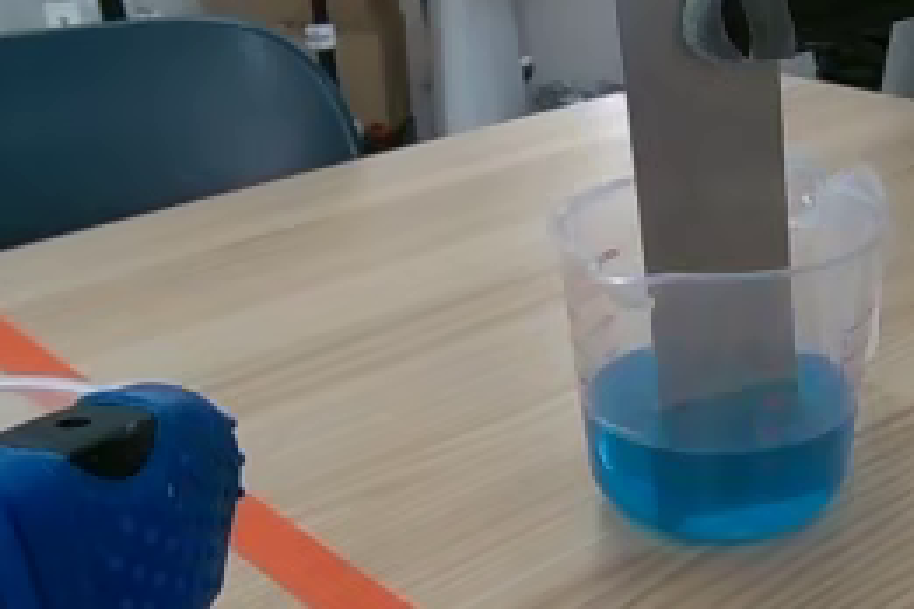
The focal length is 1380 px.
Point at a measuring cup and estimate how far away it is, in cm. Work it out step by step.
Position in the image: (726, 456)
Opposite edges: (580, 366), (873, 349)
Size in the image = √((873 - 580)² + (366 - 349)²) = 293 px
True size ≈ 8.1 cm
Depth = focal length × true size / size in the image = 1380 × 8.1 / 293 = 38.2 cm
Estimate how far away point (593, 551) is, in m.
0.389
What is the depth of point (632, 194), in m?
0.409
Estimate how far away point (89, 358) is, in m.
0.519
